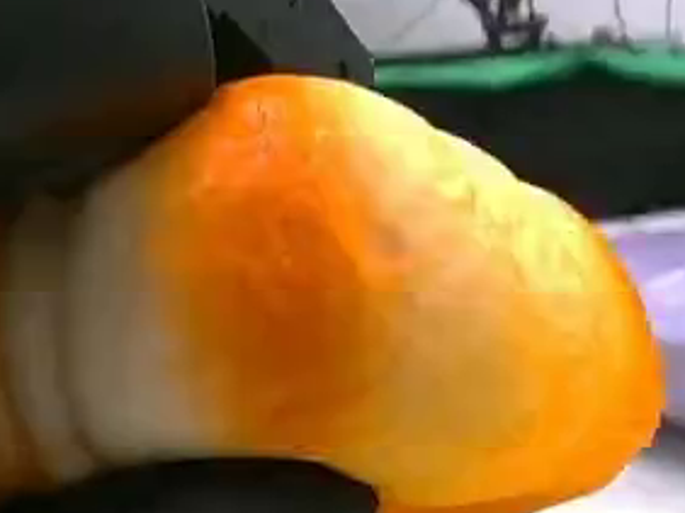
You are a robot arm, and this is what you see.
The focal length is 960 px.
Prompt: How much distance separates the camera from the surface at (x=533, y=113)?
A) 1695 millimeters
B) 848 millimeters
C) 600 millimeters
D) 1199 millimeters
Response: B

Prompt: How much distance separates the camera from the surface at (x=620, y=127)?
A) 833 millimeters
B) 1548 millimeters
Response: A

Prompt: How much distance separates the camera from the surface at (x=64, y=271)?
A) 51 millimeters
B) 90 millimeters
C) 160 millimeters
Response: B

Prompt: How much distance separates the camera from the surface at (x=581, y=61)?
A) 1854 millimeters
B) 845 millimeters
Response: B

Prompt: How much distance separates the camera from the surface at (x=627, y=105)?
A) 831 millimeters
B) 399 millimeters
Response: A

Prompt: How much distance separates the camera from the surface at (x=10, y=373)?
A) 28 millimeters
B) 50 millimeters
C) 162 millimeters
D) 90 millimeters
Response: D

